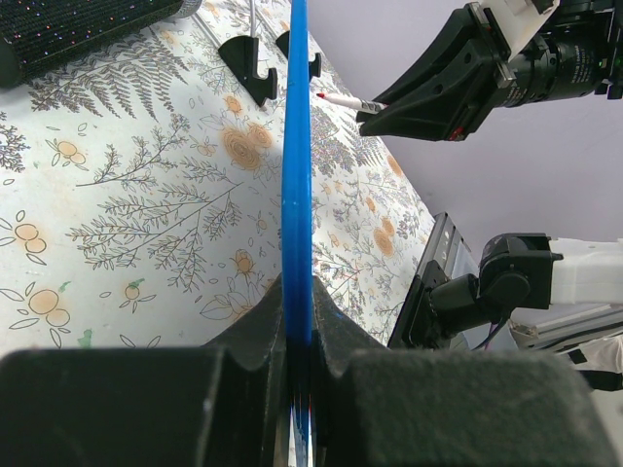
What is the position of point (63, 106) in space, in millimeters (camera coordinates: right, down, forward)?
(-147, -80, 231)

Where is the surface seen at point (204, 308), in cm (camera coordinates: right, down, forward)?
(-6.2, 4.5, 24.1)

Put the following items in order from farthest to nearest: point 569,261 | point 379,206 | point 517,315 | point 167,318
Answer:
point 517,315
point 379,206
point 569,261
point 167,318

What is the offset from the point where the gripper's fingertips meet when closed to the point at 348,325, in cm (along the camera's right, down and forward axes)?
(1.2, 0.4, -5.5)

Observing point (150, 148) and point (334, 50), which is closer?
point (150, 148)

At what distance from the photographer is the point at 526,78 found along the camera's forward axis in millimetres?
311

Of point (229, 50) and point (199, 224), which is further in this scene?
point (229, 50)

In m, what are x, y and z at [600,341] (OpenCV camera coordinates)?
(0.521, 0.185, 0.663)

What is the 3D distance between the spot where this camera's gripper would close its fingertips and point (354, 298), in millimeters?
234

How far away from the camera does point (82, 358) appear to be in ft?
0.108

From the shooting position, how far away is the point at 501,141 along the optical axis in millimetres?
634

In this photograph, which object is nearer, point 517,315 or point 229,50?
point 229,50

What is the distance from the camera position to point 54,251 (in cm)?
19.0

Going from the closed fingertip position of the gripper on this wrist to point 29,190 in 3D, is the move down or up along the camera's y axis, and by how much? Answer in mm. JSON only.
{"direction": "up", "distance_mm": 42}

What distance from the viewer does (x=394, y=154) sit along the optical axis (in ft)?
2.346

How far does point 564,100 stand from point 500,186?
0.157 meters

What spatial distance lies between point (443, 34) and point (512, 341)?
0.576m

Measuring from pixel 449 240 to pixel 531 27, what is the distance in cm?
44.8

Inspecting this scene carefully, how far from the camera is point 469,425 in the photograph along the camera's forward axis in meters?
0.029

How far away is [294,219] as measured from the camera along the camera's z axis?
8.0cm

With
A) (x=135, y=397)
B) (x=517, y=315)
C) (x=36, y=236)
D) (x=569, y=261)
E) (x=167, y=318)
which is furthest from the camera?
(x=517, y=315)

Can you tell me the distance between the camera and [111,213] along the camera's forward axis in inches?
8.77

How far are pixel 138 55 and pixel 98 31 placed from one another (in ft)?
0.203

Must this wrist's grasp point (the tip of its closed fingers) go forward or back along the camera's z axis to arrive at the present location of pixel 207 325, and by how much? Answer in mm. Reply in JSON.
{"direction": "forward", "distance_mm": 87}

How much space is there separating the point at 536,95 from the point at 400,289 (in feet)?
0.788

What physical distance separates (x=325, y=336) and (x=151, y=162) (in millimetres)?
219

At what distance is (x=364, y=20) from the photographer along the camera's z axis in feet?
2.116
